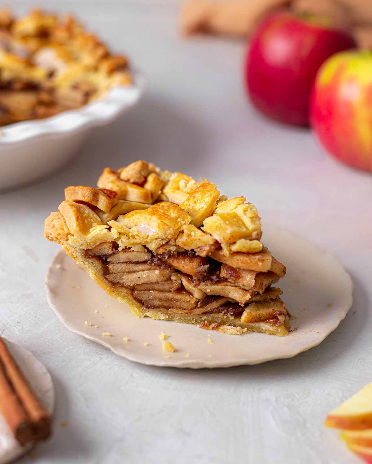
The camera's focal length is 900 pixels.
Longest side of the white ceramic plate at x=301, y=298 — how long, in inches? about 5.5 inches
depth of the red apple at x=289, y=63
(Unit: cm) about 64.8 centimeters
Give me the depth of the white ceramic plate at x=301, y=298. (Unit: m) about 0.452 meters
